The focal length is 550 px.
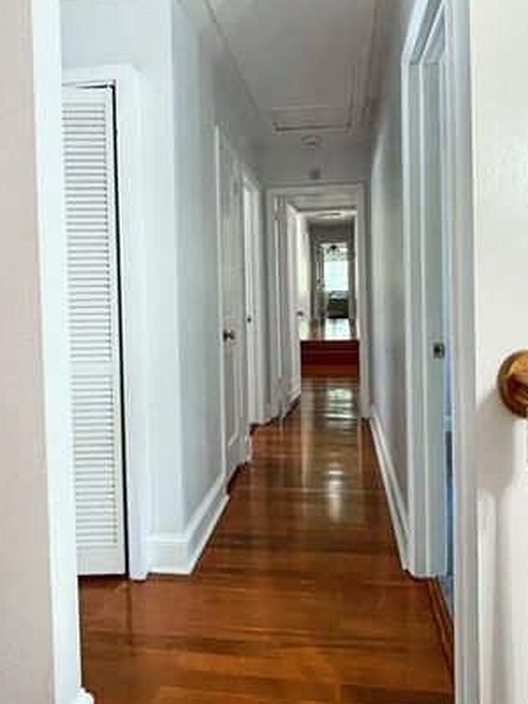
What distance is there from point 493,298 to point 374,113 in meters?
2.96

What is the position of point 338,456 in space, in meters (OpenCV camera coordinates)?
(0.52, 0.70, 3.90)

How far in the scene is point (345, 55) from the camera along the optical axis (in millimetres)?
2743

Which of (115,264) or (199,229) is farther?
(199,229)

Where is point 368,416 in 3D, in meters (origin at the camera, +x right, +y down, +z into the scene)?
(0.90, 0.52, 4.79)

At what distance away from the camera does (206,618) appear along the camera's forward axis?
6.70ft

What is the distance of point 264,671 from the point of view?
1758mm

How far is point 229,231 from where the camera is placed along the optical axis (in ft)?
11.2

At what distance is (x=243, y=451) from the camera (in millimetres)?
3768

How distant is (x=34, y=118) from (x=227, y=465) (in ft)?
7.75

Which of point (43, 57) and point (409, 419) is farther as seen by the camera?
point (409, 419)

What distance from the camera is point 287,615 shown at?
205 centimetres

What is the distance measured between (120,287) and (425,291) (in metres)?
1.19

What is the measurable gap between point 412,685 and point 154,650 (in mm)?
804

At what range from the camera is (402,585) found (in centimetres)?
222

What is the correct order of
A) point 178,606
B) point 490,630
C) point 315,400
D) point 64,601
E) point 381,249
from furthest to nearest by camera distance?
point 315,400, point 381,249, point 178,606, point 64,601, point 490,630

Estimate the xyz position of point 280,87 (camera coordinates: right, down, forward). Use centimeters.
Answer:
(10, -159, 319)

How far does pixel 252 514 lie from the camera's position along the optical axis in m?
2.95

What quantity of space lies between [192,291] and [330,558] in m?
1.30

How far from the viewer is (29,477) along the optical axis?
1315mm

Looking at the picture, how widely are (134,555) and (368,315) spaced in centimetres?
301

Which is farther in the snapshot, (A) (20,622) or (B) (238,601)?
(B) (238,601)

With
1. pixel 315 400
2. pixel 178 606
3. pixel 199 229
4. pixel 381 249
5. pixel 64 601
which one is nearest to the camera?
pixel 64 601
